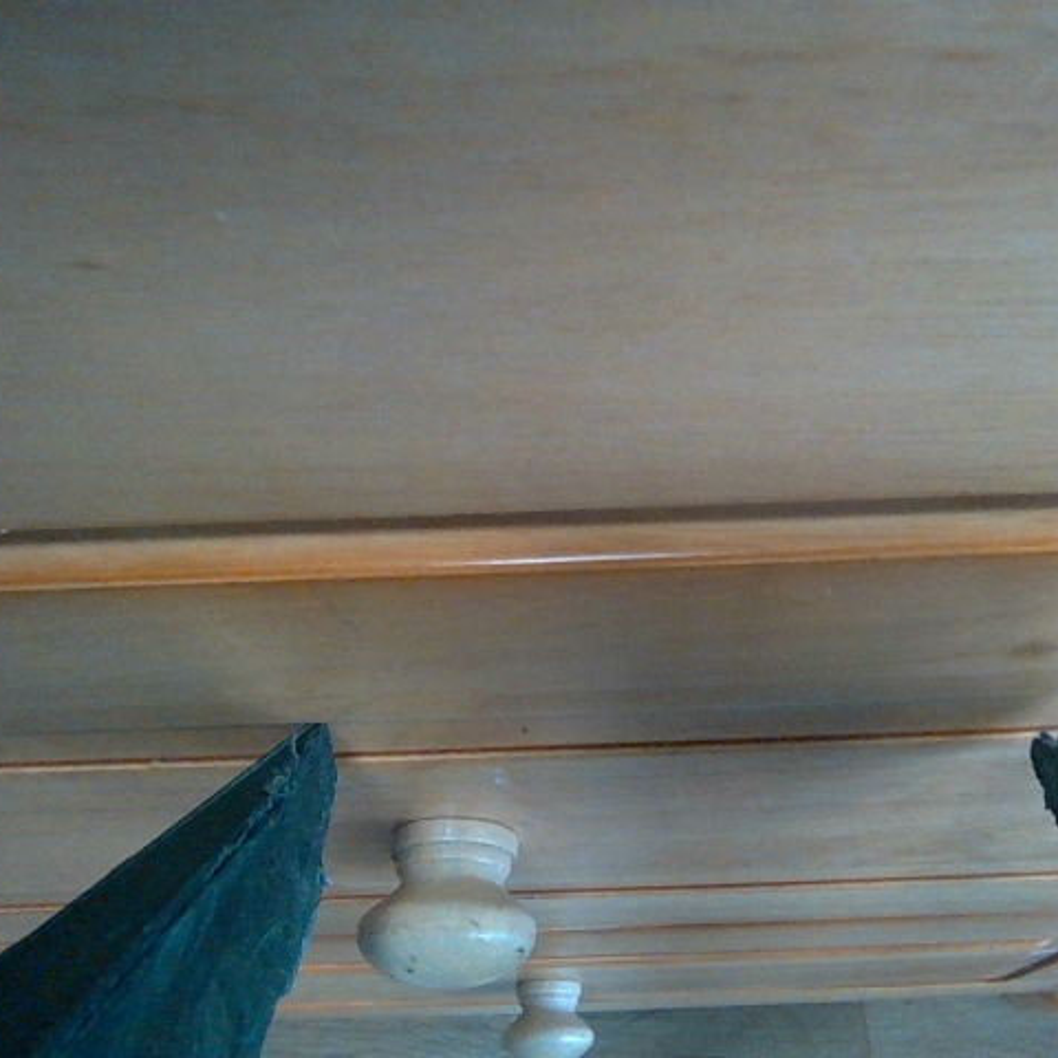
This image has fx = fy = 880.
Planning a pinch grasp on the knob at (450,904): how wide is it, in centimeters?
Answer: 1.9 cm.
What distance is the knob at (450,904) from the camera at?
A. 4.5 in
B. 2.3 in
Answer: A
